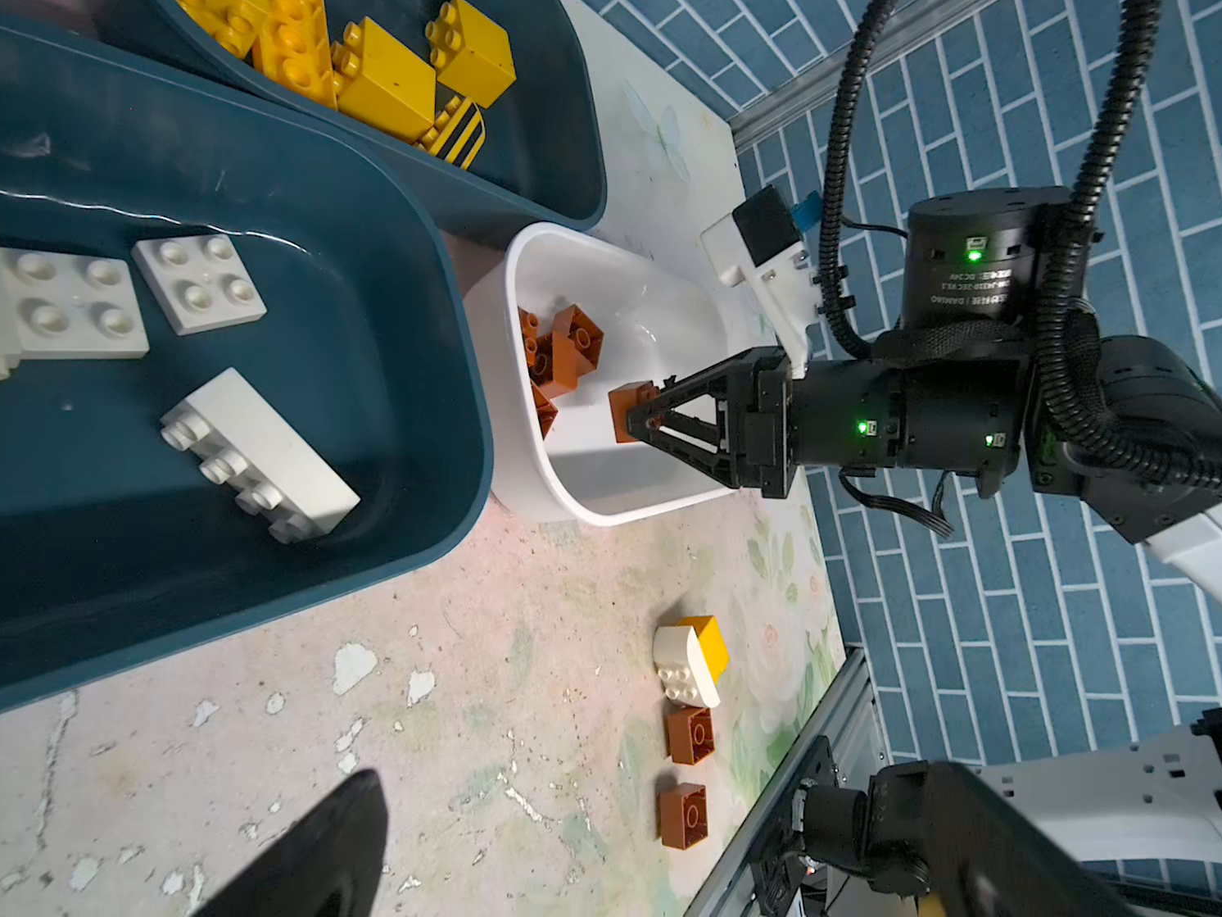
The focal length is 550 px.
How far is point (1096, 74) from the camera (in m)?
0.590
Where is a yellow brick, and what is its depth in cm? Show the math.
Position in the image: (469, 41)
Opposite edges: (446, 85), (494, 22)
Apparent size = sqrt((494 - 446)**2 + (85 - 22)**2) = 79 px
Physical size ~ 4.7 cm
Distance = focal length * physical size / apparent size = 550 * 4.7 / 79 = 32.7 cm
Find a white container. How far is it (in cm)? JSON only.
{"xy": [584, 266], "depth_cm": 36.0}
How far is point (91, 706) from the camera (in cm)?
18.4
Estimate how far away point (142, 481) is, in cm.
20.1
